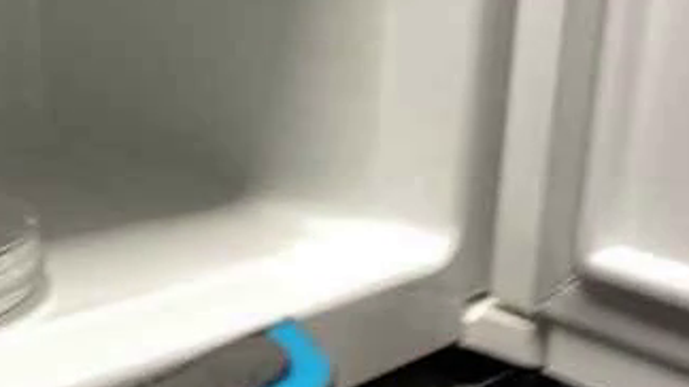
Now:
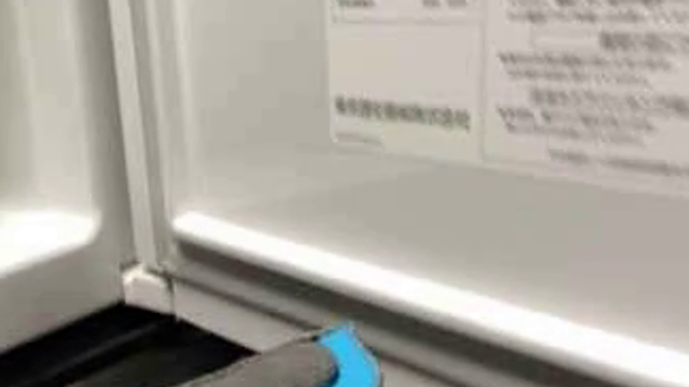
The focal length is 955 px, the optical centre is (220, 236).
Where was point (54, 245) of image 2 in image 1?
[398, 268]
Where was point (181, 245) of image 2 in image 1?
[586, 284]
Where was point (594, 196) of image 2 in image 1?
out of view
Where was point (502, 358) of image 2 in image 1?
out of view
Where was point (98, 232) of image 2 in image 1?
[453, 256]
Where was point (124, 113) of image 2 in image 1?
[517, 110]
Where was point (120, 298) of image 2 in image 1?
[454, 339]
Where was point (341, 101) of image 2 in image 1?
out of view
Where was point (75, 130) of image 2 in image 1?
[445, 126]
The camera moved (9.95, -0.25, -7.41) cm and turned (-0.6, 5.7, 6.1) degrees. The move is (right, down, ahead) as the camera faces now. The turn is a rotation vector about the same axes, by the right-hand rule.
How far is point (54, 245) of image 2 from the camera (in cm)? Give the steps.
Match in image 1: (398, 268)
Lens distortion: small
With the camera's turn undone = (398, 268) rotated by (0.6, -5.7, -6.1) degrees = (303, 244)
Disparity in x = 303 - 54 = 249 px
Pixels from centre = 303 - 220 = 83 px
Depth = (focal length * move right - pixels from centre * move ahead) / disparity = (955 * 9.95 - 83 * (-7.41)) / 249 = (9502.25 - (-615.03)) / 249 = 10117.28 / 249 = 40.6 cm
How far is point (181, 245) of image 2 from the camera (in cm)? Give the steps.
Match in image 1: (586, 284)
Lens distortion: small
With the camera's turn undone = (586, 284) rotated by (0.6, -5.7, -6.1) degrees = (483, 240)
Disparity in x = 483 - 181 = 302 px
Pixels from centre = 483 - 220 = 263 px
Depth = (focal length * move right - pixels from centre * move ahead) / disparity = (955 * 9.95 - 263 * (-7.41)) / 302 = (9502.25 - (-1948.83)) / 302 = 11451.08 / 302 = 37.9 cm
